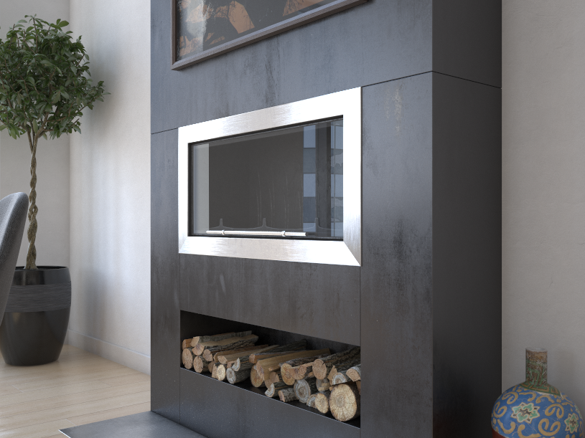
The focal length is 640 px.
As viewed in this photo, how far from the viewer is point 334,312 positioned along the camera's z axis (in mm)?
1887

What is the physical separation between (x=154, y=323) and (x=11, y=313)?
125 centimetres

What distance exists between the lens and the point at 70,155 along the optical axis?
429 centimetres

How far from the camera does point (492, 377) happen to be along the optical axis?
1794 millimetres

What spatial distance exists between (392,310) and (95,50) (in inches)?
119

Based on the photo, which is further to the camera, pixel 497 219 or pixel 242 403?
pixel 242 403

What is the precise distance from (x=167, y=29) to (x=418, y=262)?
5.22 feet

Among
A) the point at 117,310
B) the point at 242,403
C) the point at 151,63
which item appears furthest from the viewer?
the point at 117,310

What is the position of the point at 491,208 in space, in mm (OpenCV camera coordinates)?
(558, -28, 1792)

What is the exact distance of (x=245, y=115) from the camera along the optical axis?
2.22 m

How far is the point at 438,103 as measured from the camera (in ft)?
5.38

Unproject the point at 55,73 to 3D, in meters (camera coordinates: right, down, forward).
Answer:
(-1.35, -0.83, 3.61)

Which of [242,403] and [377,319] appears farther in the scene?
[242,403]

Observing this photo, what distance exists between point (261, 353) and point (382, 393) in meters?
0.69

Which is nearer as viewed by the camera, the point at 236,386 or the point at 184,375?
the point at 236,386

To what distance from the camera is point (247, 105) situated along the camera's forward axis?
2.23 meters

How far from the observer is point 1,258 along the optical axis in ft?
4.40

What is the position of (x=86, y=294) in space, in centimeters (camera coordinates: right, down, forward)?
(-133, 49, 408)

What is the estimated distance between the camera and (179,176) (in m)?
2.56

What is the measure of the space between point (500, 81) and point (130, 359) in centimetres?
259

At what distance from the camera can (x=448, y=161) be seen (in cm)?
167

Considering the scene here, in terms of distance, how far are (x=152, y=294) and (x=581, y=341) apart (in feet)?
5.71

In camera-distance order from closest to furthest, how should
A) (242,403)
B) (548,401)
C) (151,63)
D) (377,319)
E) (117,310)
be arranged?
1. (548,401)
2. (377,319)
3. (242,403)
4. (151,63)
5. (117,310)
